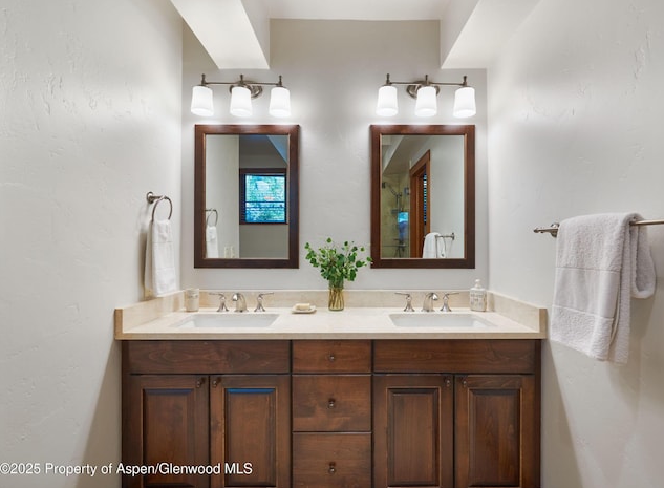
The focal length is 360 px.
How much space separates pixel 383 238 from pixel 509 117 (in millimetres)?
918

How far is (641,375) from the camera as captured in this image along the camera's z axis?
1.04m

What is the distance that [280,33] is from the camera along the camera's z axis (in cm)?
209

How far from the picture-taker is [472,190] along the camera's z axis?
6.90 feet

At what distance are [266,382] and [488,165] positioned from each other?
1.70 m

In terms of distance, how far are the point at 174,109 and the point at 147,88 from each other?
30 cm

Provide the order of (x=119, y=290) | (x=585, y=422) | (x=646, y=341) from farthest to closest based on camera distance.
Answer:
(x=119, y=290)
(x=585, y=422)
(x=646, y=341)

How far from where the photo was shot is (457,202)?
6.91ft

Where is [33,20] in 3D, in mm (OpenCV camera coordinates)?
(-897, -671, 1073)

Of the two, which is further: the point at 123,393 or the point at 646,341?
the point at 123,393

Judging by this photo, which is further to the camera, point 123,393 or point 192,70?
point 192,70

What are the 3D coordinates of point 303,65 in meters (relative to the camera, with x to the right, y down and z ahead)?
(-0.17, -1.05, 2.10)

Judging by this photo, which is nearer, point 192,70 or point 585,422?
point 585,422

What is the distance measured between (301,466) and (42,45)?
5.94 feet

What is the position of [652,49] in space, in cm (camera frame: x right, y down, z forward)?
(90, -54, 99)

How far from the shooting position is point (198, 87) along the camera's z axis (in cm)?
201

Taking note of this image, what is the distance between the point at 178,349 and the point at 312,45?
1.81 m

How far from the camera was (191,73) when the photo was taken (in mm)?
2119

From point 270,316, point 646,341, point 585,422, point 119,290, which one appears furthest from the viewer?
point 270,316

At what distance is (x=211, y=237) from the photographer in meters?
2.13

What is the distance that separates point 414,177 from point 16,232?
178cm

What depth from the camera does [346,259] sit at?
208cm

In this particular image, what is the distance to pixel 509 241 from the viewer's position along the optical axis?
6.06 feet
